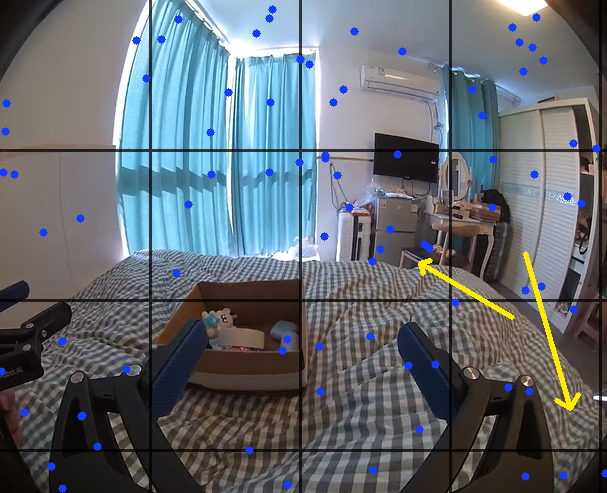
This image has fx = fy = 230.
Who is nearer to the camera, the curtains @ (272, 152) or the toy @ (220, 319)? toy
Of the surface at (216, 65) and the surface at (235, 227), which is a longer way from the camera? surface at (235, 227)
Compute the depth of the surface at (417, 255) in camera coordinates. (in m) 1.62
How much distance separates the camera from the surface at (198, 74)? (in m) 1.33
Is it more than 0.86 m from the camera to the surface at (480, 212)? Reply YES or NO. YES
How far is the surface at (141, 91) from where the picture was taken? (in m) 0.83
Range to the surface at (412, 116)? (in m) 1.97
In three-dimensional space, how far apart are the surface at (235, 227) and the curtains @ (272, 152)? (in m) 0.91
